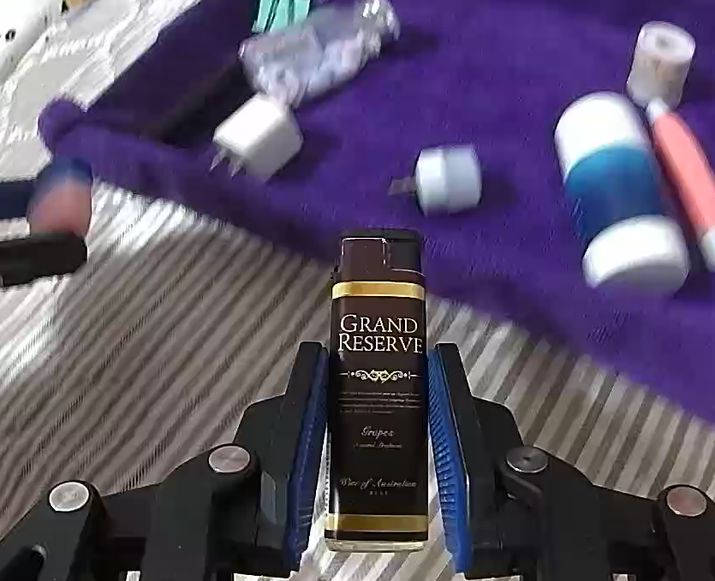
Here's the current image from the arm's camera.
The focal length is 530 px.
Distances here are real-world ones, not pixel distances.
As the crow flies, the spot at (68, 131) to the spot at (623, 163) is 10.3 inches.
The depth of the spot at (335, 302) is 5.0 inches.
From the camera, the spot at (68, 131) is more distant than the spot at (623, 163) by 3.0 inches.
